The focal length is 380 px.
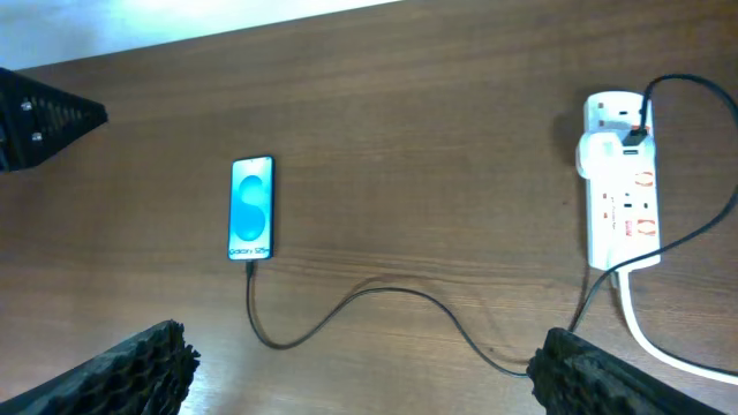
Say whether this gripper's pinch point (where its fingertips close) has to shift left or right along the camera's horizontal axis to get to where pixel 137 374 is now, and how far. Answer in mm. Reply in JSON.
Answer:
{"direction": "left", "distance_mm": 46}

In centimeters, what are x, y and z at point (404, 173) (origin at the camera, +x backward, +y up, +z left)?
(-52.2, 4.6, -5.3)

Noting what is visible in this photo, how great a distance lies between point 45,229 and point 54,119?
58.3 centimetres

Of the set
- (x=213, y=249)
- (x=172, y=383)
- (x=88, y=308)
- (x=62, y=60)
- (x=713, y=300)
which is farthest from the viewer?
(x=62, y=60)

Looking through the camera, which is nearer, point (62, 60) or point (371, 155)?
point (371, 155)

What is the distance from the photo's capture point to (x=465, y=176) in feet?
1.630

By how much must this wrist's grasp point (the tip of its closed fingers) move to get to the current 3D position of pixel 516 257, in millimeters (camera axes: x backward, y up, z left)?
(-366, -29, -186)

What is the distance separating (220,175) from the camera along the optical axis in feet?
2.002

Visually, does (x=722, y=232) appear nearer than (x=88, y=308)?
Yes

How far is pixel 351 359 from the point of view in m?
0.496

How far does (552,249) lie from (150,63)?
75.7 centimetres

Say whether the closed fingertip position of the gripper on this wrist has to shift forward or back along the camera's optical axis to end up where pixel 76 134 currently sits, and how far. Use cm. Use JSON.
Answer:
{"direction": "forward", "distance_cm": 19.4}

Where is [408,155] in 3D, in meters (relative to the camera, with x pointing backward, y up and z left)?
(-0.525, 0.072, -0.060)

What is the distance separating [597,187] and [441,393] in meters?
0.307

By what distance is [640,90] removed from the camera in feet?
1.496

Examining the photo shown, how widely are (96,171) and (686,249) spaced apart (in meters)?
0.913

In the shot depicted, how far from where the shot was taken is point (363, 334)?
0.497 m

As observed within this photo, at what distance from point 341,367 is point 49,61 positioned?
0.864m

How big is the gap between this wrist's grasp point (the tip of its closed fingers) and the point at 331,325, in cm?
43.8

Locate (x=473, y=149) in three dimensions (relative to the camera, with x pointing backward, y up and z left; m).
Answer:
(-0.501, 0.076, -0.144)

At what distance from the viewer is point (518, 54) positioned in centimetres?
50.8

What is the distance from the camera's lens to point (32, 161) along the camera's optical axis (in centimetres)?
25.7

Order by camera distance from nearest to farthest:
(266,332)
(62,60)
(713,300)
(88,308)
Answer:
(713,300), (266,332), (88,308), (62,60)

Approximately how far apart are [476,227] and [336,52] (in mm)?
349

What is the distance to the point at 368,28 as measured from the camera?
1.911 ft

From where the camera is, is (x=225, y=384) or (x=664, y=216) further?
(x=225, y=384)

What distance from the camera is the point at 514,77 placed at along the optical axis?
0.503 m
